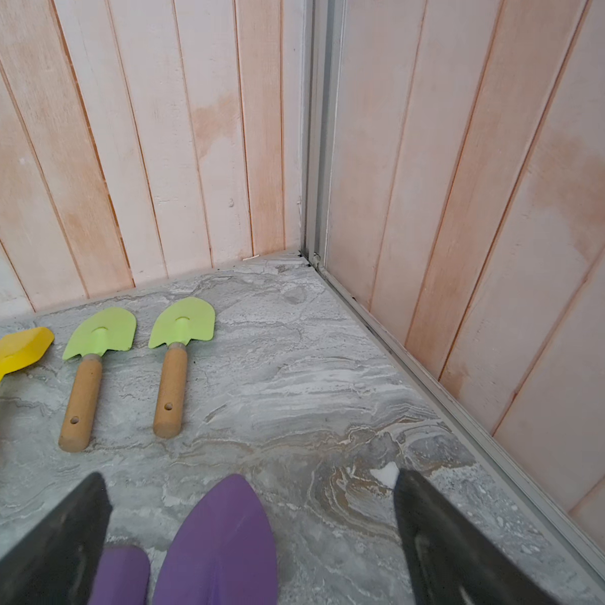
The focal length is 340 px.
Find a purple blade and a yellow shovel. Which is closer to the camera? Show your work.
Purple blade: at (220, 561), depth ≈ 20.4 cm
Yellow shovel: at (21, 347), depth ≈ 35.1 cm
Comparison: 20.4 < 35.1
Answer: purple blade
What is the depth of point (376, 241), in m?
0.407
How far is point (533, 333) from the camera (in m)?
0.263
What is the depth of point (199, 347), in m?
0.375
